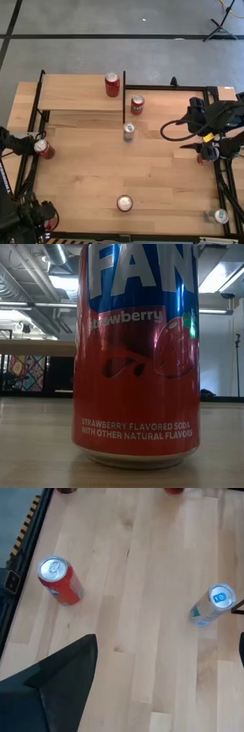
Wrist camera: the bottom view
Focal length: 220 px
The photo places the silver-and-blue can at (213, 604) at a depth of 40cm.
